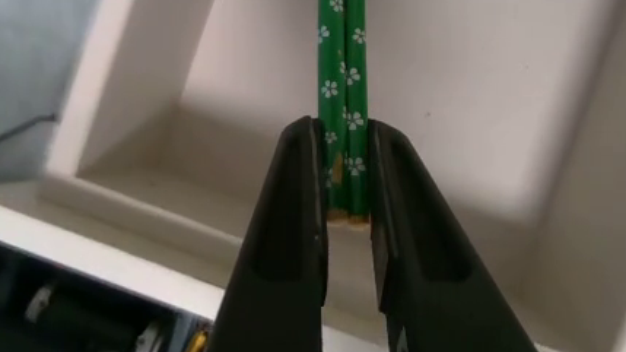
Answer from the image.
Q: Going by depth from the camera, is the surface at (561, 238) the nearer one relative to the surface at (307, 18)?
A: Yes.
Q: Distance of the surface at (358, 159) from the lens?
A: 135 millimeters.
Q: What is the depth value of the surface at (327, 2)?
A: 150 millimeters.
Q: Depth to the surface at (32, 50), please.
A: 793 millimeters.
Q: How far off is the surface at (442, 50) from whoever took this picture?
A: 400 millimeters.
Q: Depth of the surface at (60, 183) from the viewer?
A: 274 millimeters.
